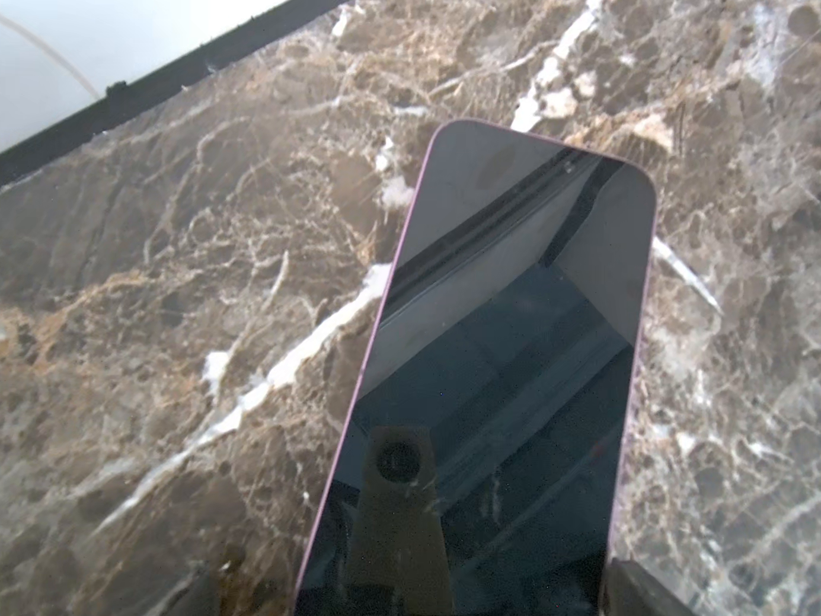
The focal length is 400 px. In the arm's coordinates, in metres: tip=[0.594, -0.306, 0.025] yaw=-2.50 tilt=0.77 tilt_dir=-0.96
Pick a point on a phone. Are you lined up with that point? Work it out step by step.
Phone: pixel (447, 611)
Going straight down, the gripper lands at: (408, 583)
Offset right in the image ≈ 0.009 m
Offset up in the image ≈ -0.005 m
Image right, in the arm's axes = (cos(yaw), sin(yaw)) = (cos(-2.50), sin(-2.50)) = (-0.801, -0.598)
Image up, in the arm's axes = (-sin(yaw), cos(yaw)) = (0.598, -0.801)
Move = offset right × image right + offset up × image up = 0.009 × (-0.801, -0.598) + (-0.005) × (0.598, -0.801) = (-0.010, -0.001) m
Target = tip + move = (0.594, -0.306) + (-0.010, -0.001) = (0.584, -0.307) m
Distance to move = √((-0.010)² + (-0.001)²) = 0.010 m
Lined up (within 0.02 m)? 0.010 < 0.02, so yes
